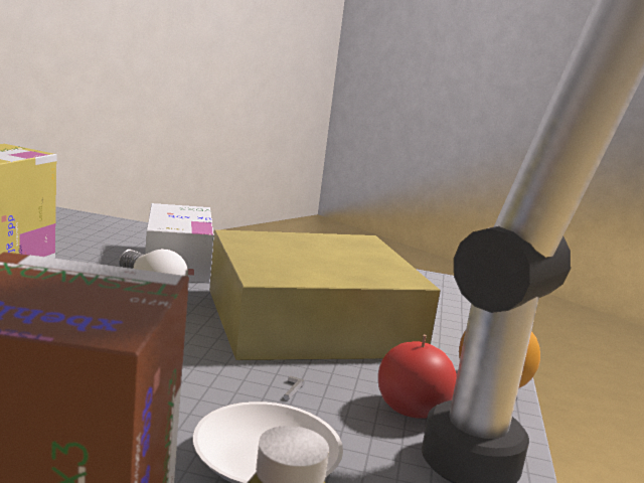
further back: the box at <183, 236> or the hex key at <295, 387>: The box
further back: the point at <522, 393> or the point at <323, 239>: The point at <323, 239>
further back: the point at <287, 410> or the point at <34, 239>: The point at <34, 239>
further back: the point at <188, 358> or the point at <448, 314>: The point at <448, 314>
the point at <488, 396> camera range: 49.9cm
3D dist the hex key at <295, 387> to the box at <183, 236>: 27.6cm
